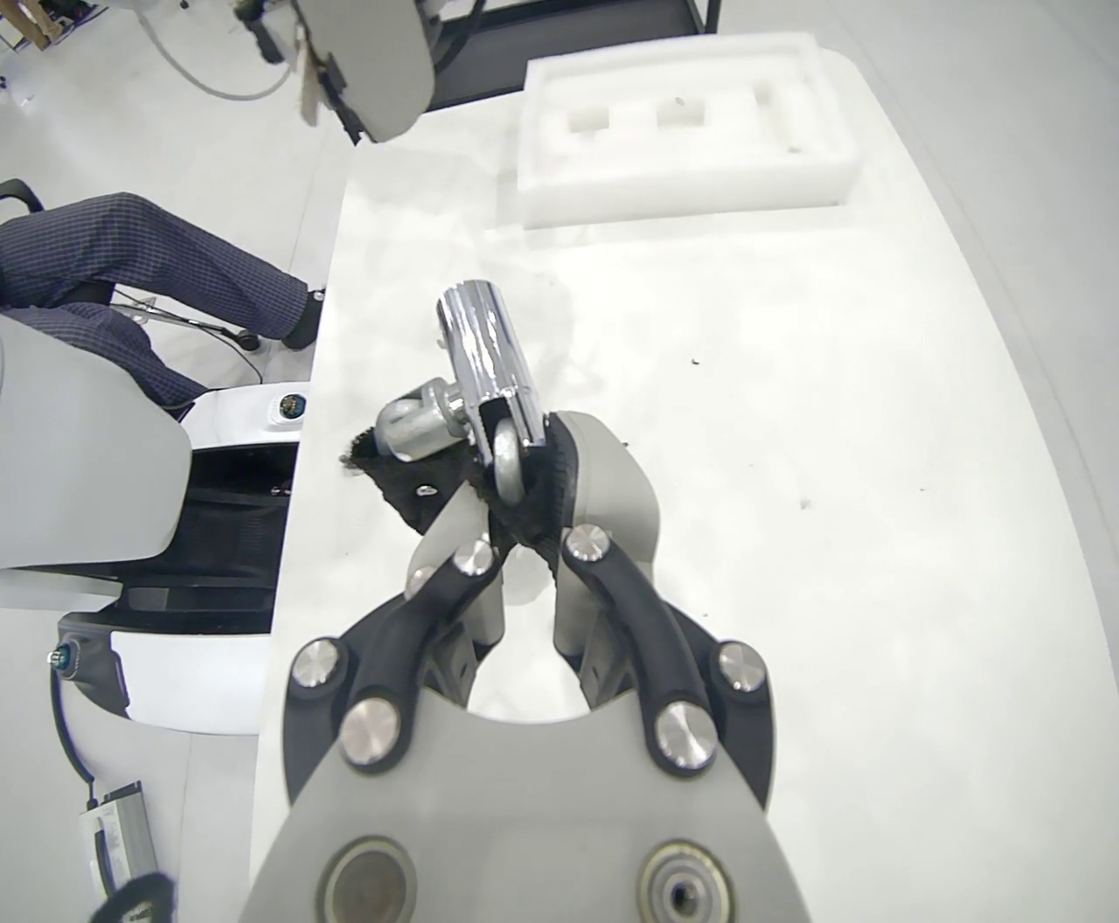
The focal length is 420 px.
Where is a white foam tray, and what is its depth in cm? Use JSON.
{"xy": [683, 130], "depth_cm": 37.9}
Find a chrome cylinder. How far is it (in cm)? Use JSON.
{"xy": [484, 351], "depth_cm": 9.6}
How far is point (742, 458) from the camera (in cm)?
30.7
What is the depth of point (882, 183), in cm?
36.0
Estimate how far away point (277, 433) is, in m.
0.726
